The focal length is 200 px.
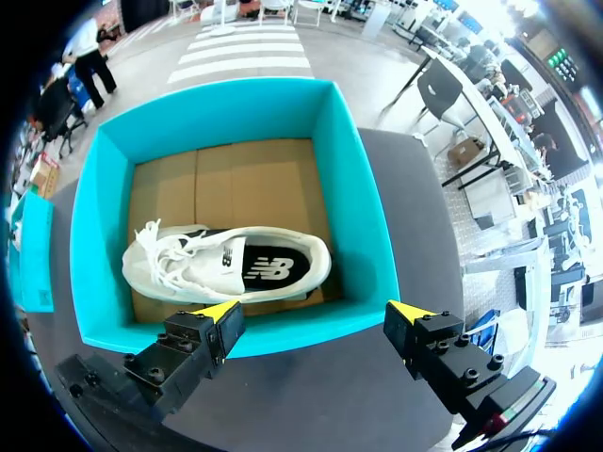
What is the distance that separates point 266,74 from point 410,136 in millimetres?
1628

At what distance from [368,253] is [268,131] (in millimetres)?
252

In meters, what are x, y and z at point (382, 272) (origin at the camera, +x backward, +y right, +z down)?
(-0.189, 0.068, 0.041)

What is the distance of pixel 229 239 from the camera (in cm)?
18.1

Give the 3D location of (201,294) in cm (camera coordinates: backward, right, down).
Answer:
(-15.8, -10.7, 5.9)

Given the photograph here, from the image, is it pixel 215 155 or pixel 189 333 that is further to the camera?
pixel 215 155

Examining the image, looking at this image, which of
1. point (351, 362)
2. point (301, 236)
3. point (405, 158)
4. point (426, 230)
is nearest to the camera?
point (301, 236)

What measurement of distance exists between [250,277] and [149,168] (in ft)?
0.933

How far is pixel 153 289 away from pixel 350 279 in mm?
259

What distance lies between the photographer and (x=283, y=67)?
1.406m

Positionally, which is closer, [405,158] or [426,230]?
[426,230]

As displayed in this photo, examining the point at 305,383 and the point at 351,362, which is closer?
the point at 305,383

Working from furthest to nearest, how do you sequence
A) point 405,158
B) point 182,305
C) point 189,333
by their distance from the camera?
point 405,158 > point 182,305 > point 189,333

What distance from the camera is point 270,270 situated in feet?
0.769

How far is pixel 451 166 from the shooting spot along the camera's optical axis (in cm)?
162.4

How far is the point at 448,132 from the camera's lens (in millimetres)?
1778

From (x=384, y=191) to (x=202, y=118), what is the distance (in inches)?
13.65

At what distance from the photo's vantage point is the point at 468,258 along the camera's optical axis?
141.8 centimetres

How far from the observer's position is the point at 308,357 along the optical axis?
0.264 metres

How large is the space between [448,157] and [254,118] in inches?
83.44

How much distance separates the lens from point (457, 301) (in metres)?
0.359

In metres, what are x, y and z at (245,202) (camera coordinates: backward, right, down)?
(-0.291, -0.107, -0.044)

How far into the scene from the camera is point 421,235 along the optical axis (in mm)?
367
